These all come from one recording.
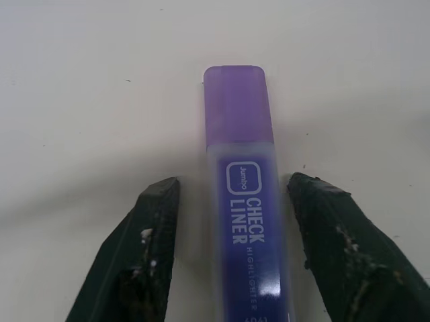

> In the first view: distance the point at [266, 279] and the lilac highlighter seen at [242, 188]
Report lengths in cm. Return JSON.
{"estimate_cm": 2.9}
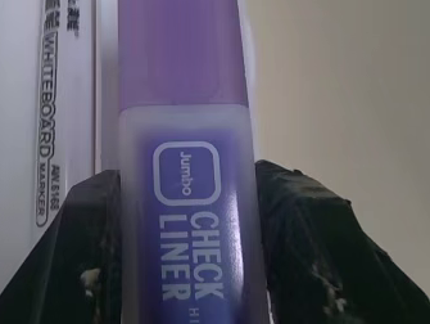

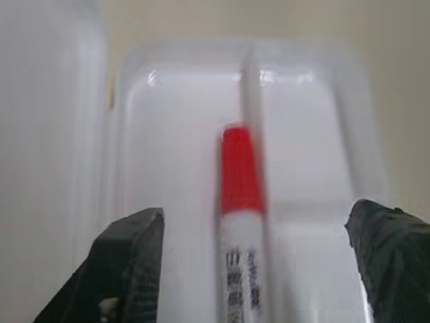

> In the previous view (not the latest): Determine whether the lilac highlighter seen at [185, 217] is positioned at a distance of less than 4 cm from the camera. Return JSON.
{"estimate": false}
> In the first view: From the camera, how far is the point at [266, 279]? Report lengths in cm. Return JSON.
{"estimate_cm": 8.2}
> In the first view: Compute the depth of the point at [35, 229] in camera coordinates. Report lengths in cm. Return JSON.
{"estimate_cm": 10.0}
